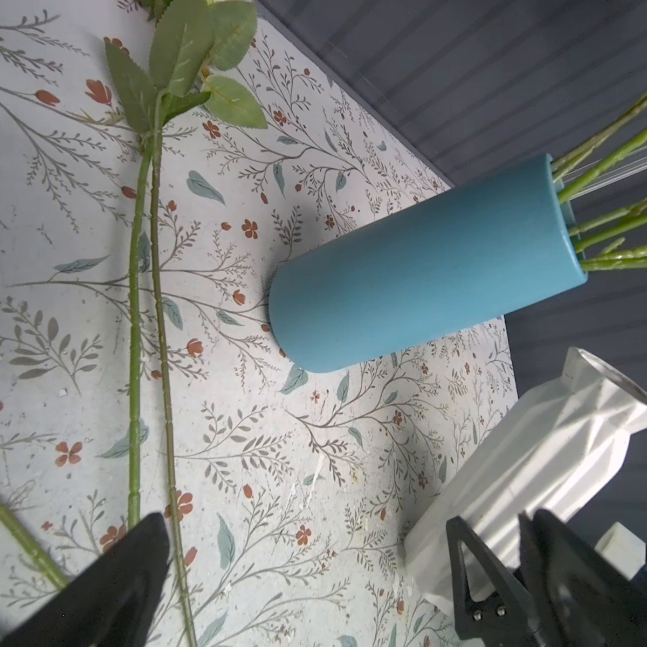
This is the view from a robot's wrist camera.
From the broad leaf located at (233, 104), the jaws are off to the right as seen in the photo.
Horizontally, the white vase falls on this side of the gripper in the photo: right
The broad leaf is the target; the vertical direction the white vase needs to travel in the image is up.
